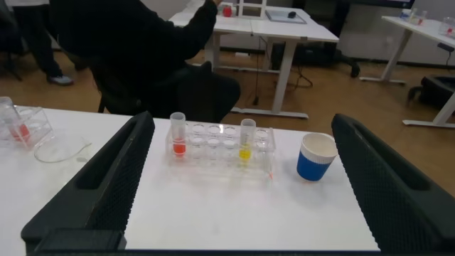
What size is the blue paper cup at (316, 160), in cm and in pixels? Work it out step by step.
Physical span ≈ 10.2 cm
Edges: (313, 180), (322, 134)
Span in pixels = √((322 − 313)² + (180 − 134)²) = 47 px
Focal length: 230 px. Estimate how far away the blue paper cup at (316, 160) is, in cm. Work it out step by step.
Distance from the camera = focal length × physical span / span in pixels = 230 × 10.2 / 47 = 49.9 cm
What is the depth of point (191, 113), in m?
1.153
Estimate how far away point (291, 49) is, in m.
1.646
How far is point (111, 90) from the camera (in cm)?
111.1
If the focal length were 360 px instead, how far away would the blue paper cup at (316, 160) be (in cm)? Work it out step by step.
Distance from the camera = focal length × physical span / span in pixels = 360 × 10.2 / 47 = 78.1 cm
